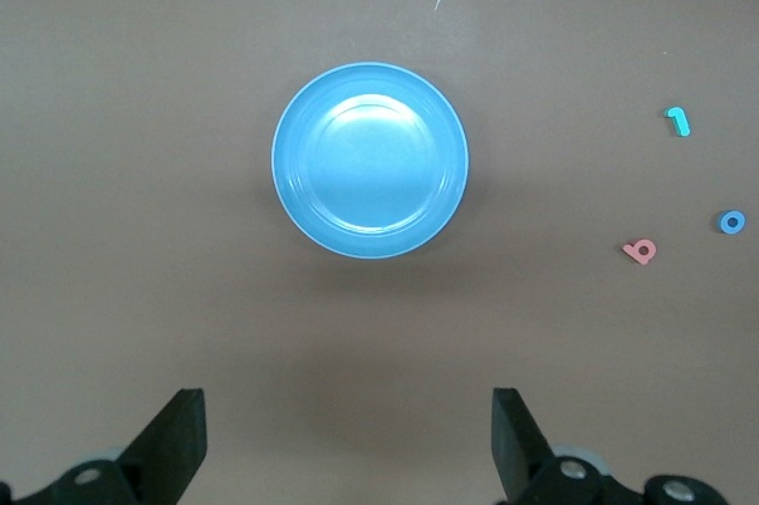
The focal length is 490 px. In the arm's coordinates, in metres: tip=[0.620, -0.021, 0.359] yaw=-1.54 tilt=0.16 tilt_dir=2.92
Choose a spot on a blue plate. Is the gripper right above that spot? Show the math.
Blue plate: pixel (370, 156)
Going straight down, the gripper lands at: (384, 192)
Offset right in the image: about -0.014 m
Offset up in the image: about 0.038 m
Image right, in the arm's axes = (cos(yaw), sin(yaw)) = (cos(-1.54), sin(-1.54)) = (0.031, -1.000)
Image up, in the arm's axes = (-sin(yaw), cos(yaw)) = (1.000, 0.031)
Move = offset right * image right + offset up * image up = -0.014 * (0.031, -1.000) + 0.038 * (1.000, 0.031) = (0.038, 0.015) m
Goal = tip + move = (0.620, -0.021) + (0.038, 0.015) = (0.658, -0.006) m
Length of the move = sqrt(0.038^2 + 0.015^2) = 0.041 m
Lined up (within 0.02 m)? 0.041 >= 0.02, so no
